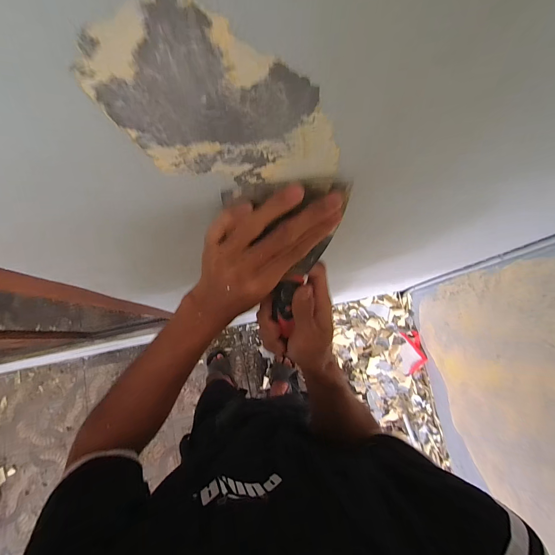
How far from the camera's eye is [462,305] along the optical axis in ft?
3.470

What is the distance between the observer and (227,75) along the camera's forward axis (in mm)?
121

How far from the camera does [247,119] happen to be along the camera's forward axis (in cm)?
14.7

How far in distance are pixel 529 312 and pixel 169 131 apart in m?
1.003

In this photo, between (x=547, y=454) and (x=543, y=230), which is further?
(x=547, y=454)

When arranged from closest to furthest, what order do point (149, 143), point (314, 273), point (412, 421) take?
point (149, 143), point (314, 273), point (412, 421)

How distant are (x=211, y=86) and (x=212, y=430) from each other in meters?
0.617

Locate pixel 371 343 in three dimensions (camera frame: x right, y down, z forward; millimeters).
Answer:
(475, 334, 1458)

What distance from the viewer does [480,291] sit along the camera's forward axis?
949mm

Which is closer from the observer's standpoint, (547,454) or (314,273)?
(314,273)

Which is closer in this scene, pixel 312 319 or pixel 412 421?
pixel 312 319

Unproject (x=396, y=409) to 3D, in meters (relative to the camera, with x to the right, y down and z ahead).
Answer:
(0.583, 0.646, 1.416)

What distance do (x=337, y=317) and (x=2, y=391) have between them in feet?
5.500

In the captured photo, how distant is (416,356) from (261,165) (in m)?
1.440

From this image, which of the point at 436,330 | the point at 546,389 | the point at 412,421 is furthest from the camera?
the point at 412,421

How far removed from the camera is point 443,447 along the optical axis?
135.0 centimetres

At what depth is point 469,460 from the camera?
1.224 metres

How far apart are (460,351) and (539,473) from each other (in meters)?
0.401

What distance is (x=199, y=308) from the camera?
0.290 meters

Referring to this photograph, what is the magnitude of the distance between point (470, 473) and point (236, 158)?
1.627 meters

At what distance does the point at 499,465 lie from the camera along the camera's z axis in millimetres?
1021

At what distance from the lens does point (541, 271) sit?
0.735 meters

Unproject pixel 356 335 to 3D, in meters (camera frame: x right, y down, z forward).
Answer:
(0.399, 0.296, 1.467)
